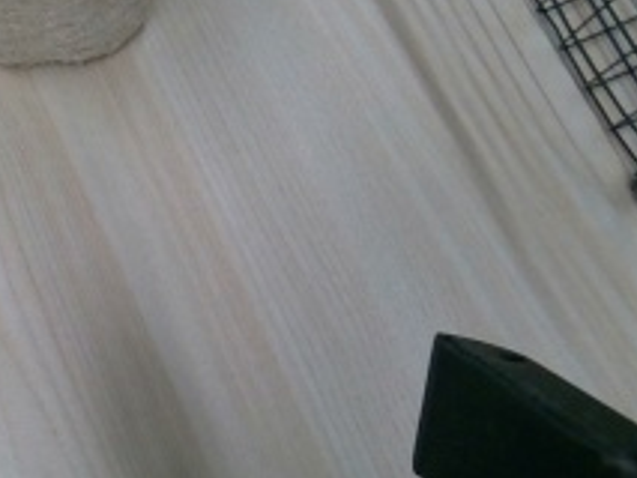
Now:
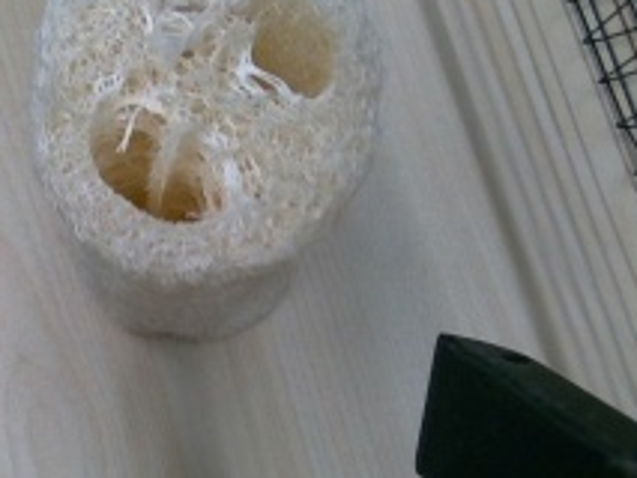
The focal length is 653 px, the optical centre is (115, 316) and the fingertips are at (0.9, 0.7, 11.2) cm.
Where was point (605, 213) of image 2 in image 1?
out of view
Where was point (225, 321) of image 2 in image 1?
[96, 34]
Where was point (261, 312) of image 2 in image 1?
[128, 22]
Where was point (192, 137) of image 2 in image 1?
out of view
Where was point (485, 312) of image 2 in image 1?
[337, 3]
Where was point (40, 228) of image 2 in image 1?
out of view
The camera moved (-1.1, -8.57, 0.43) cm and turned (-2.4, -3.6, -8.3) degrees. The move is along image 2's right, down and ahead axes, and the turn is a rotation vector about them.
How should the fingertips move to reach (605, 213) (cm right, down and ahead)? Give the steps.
Same point in image 1: out of view, so can't triangulate
Estimated depth ≈ 17.4 cm
Right of the camera ≈ 13.2 cm
Down from the camera ≈ -2.8 cm
Offset = (right, down, depth) - fingertips = (13.2, -2.8, 17.4) - (0.9, 0.7, 11.2) = (12.3, -3.5, 6.2) cm
Between the fingers? no
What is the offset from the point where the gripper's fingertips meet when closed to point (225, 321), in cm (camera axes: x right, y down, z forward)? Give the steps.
Same point in image 1: (96, 34)
Lens distortion: small
With the camera's turn undone = (96, 34) rotated by (2.4, 3.6, 8.3) degrees = (181, 4)
Disparity in y = 4 - 321 = -317 px
Pixels from centre = 4 - 316 = -312 px
Depth = (focal length × move down - pixels from centre × move ahead) / disparity = (653 × (-8.57) - (-312) × 0.43) / (-317) = (-5596.21 - (-134.16)) / (-317) = -5462.05 / (-317) = 17.2 cm
Right of the camera = (x - centre x) × depth / focal length = (225 - 115) × 17.2 / 653 = 2.9 cm
Down from the camera = (y - centre y) × depth / focal length = (321 - 316) × 17.2 / 653 = 0.1 cm
Offset = (right, down, depth) - fingertips = (2.9, 0.1, 17.2) - (0.9, 0.7, 11.2) = (2.0, -0.6, 6.0) cm
Between the fingers? no
